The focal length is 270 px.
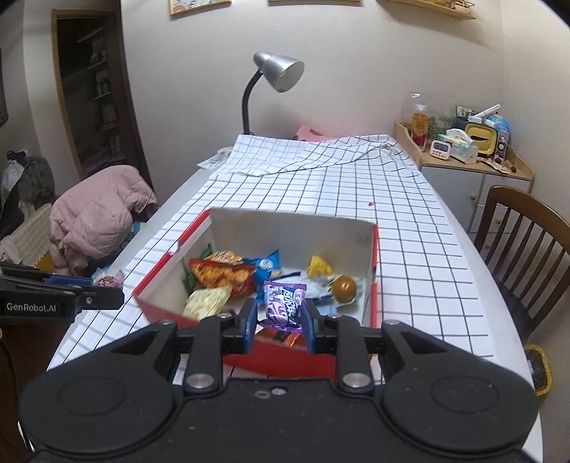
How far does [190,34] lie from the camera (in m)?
0.869

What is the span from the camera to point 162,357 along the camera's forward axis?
0.070m

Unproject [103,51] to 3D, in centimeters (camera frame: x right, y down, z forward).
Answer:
(-196.9, -213.5, 186.2)

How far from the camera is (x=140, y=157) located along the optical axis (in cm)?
252.5

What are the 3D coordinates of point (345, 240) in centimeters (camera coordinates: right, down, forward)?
(10.0, -0.4, 40.1)

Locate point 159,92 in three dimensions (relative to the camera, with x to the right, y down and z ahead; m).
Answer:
(-0.589, -0.733, 1.049)

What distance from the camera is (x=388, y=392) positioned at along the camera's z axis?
1.97 inches

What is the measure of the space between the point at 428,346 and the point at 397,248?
0.452m

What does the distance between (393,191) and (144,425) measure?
75.1 cm

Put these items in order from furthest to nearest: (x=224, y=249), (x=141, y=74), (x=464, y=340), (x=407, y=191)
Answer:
(x=141, y=74), (x=407, y=191), (x=224, y=249), (x=464, y=340)

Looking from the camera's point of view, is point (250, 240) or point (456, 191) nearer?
point (250, 240)

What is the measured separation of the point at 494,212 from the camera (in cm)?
72.0

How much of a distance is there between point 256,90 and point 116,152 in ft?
8.681

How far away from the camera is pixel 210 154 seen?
1.224m

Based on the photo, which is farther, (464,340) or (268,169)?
(268,169)

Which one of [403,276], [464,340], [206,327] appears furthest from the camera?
[403,276]

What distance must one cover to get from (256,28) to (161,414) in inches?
49.02

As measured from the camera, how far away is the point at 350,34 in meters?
0.823

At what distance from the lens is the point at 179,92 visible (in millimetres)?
1048

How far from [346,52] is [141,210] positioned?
1.148m

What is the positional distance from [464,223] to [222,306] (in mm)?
1008

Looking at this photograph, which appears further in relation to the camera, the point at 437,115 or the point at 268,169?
the point at 437,115

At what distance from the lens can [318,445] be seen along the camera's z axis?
38 mm
